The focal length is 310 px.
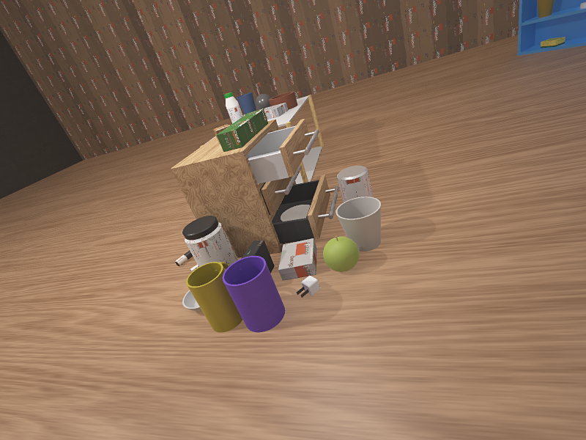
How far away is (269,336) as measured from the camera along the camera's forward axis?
0.525m

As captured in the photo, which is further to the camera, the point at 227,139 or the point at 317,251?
the point at 317,251

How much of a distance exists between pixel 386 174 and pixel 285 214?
1.094ft

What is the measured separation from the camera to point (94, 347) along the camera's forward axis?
0.638m

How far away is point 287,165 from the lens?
64.0 cm

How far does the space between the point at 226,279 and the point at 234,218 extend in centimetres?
21.2

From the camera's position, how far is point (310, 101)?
1288mm

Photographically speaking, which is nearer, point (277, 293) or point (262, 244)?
point (277, 293)

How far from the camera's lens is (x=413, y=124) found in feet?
4.208

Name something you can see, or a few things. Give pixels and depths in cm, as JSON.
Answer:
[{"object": "cup", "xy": [362, 226], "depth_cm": 60.8}, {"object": "charger", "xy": [309, 286], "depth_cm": 57.0}, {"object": "coaster", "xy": [295, 213], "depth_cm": 85.5}]

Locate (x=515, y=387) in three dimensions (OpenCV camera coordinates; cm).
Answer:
(25.1, 18.9, 35.3)

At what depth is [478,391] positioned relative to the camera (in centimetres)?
36.1

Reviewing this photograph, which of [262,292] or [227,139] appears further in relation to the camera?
[227,139]

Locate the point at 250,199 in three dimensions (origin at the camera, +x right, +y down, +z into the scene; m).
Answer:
(-0.093, -0.044, 0.681)

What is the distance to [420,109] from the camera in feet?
4.726

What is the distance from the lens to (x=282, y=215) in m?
0.864

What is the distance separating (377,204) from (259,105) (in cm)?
75.0

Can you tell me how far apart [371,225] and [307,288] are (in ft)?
0.571
